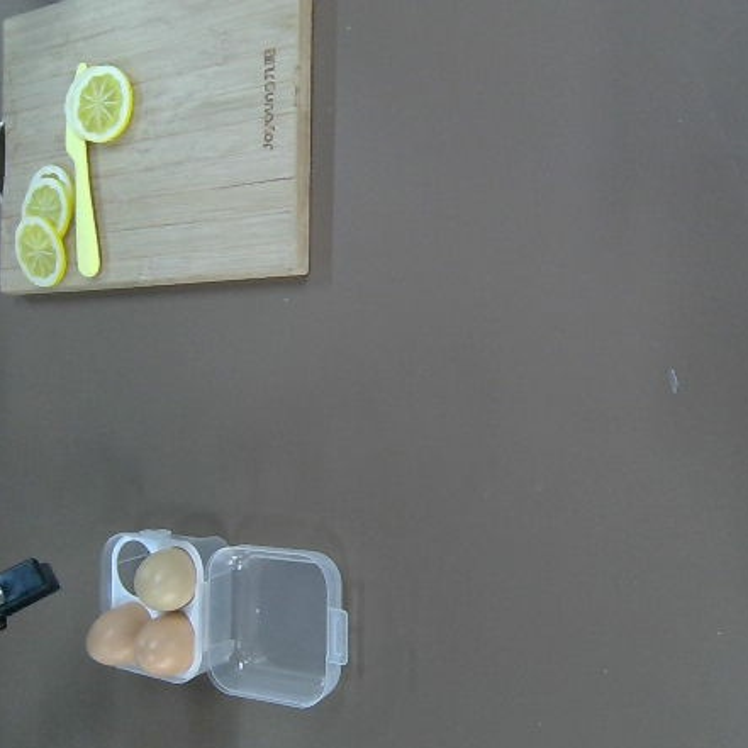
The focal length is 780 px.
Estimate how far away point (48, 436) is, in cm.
67.8
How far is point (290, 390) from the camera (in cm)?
55.6
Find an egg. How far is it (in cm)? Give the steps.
Pixel: (165, 584)
Edges: (134, 579), (195, 579)
Size in the image = 195 − 134 = 61 px
True size ≈ 4.0 cm
Distance = focal length × true size ÷ size in the image = 780 × 4.0 ÷ 61 = 51.1 cm
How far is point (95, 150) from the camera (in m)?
0.623
